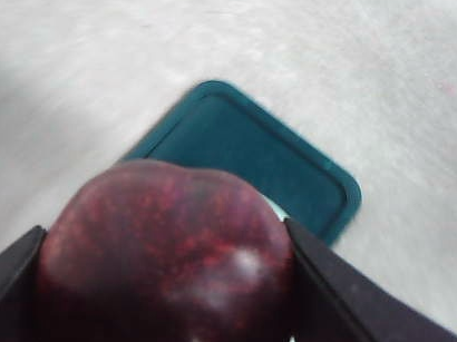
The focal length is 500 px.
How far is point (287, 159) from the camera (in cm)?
40.6
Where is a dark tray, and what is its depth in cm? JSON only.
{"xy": [246, 142], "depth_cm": 41.1}
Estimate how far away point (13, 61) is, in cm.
43.0
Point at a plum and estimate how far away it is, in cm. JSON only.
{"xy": [167, 275], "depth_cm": 8.8}
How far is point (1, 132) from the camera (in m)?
0.403
